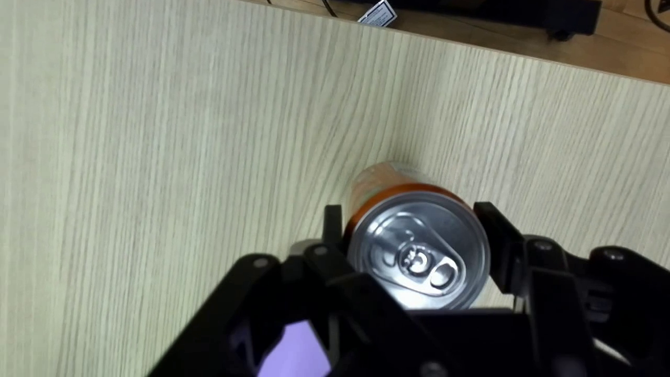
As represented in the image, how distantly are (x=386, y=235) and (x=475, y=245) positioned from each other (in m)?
0.033

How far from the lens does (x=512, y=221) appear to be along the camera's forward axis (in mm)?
269

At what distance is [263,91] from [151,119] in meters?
0.082

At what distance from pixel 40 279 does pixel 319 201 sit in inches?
8.99

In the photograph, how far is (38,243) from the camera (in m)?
0.292

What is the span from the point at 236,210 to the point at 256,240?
27mm

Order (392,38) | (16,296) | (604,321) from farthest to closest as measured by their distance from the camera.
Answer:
(16,296), (392,38), (604,321)

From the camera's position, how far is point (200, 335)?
86 millimetres

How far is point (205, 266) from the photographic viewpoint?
289 mm

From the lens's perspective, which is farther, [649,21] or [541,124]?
[649,21]

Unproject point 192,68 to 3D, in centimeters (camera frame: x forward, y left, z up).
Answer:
(26.1, 10.0, 7.9)

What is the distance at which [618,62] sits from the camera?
0.908 meters

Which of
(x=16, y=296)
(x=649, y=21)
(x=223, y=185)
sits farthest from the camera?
(x=649, y=21)

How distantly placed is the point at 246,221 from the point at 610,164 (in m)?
0.255

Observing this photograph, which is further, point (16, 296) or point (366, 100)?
point (16, 296)

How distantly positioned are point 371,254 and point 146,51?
217 millimetres

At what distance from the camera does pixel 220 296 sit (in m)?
0.100

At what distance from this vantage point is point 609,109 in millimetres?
251

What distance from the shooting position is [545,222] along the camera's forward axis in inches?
10.56

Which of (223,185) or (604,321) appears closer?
(604,321)

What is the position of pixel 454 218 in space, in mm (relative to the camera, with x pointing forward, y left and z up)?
(142, -43, -13)

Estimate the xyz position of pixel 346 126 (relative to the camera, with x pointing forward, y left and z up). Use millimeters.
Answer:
(263, -6, 40)

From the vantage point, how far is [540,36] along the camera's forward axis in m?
0.908
